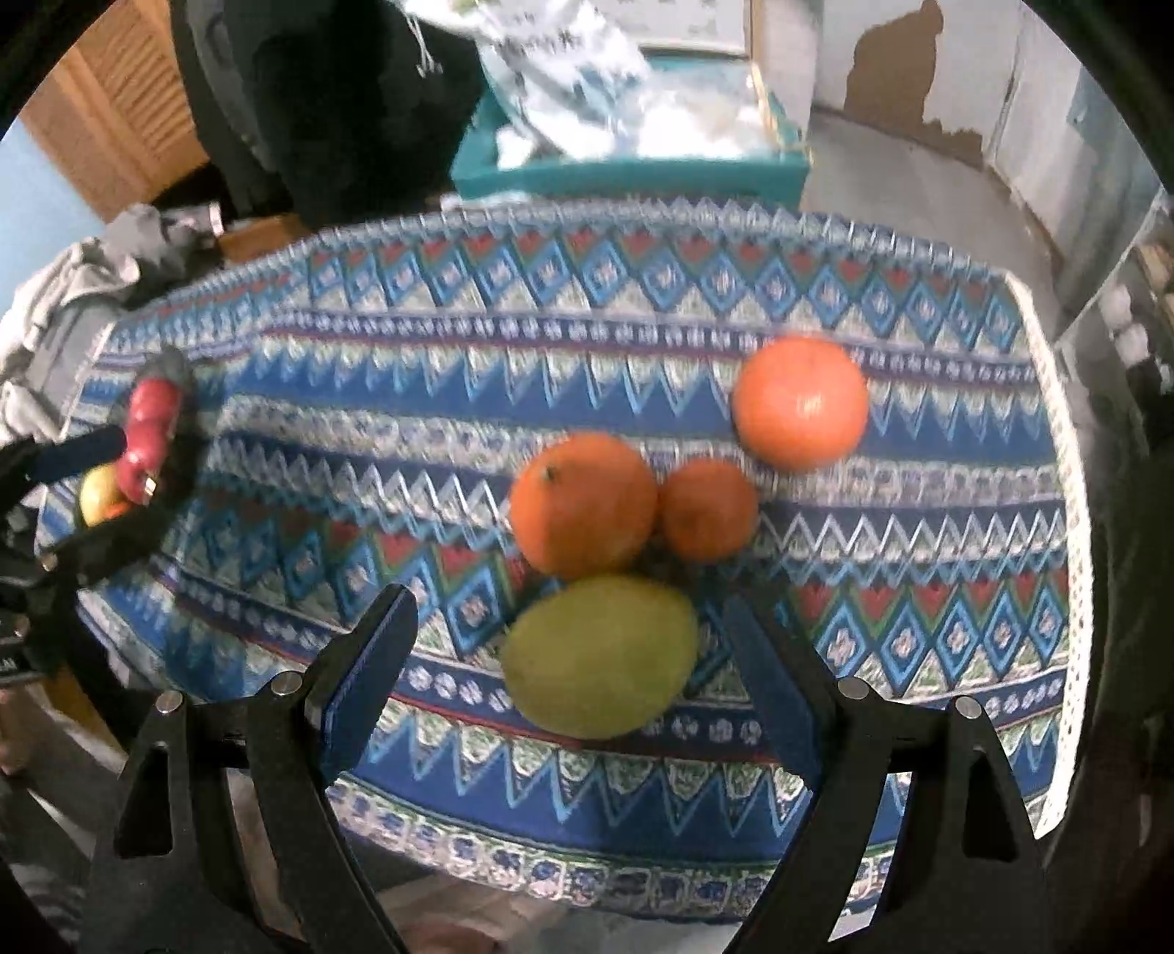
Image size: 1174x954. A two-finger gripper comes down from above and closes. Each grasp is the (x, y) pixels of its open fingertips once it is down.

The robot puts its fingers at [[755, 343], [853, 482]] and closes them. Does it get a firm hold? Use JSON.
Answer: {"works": true}

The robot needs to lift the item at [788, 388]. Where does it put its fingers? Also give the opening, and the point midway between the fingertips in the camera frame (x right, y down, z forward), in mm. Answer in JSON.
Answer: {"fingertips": [[721, 364], [867, 462]], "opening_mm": 88, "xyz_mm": [110, -30, 197]}

